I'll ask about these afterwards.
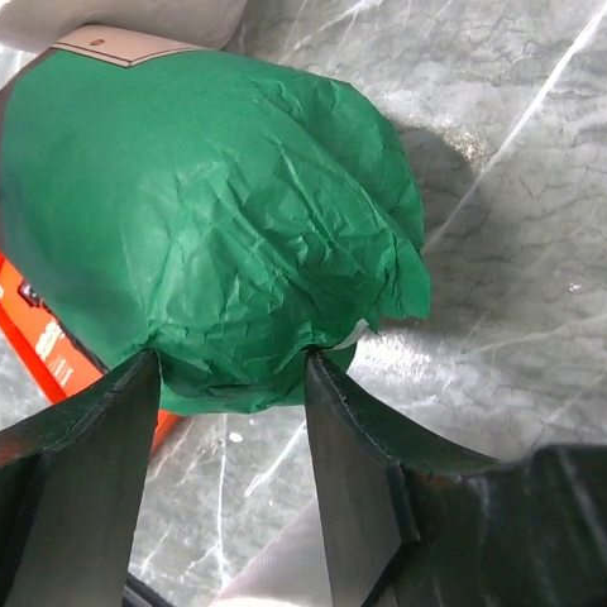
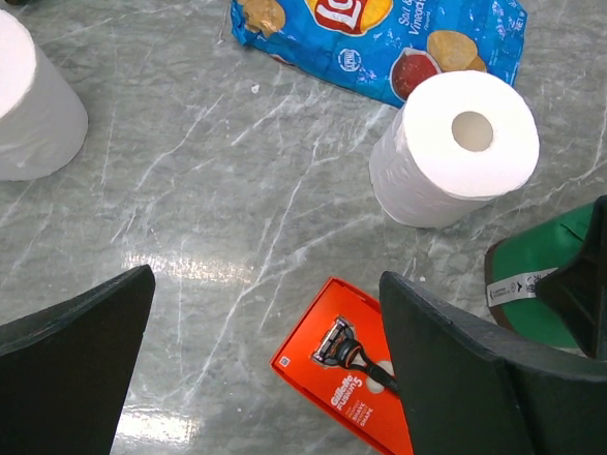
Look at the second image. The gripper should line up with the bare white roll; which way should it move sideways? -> left
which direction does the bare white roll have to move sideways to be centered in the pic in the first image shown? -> right
